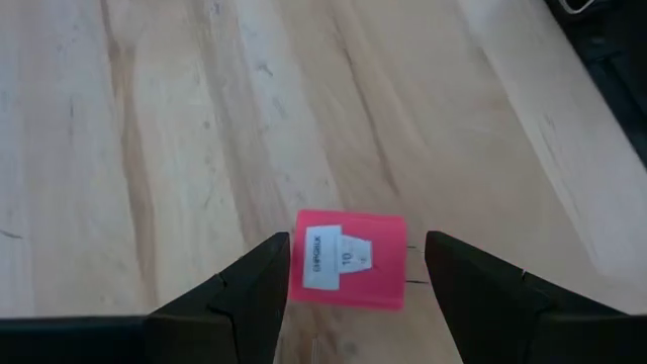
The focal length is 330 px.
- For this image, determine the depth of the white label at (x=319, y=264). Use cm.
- 10.6 centimetres
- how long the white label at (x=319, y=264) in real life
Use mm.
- 20 millimetres
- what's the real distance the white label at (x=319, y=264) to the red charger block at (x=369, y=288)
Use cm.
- 1.8 centimetres
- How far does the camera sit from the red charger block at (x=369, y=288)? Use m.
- 0.105 metres
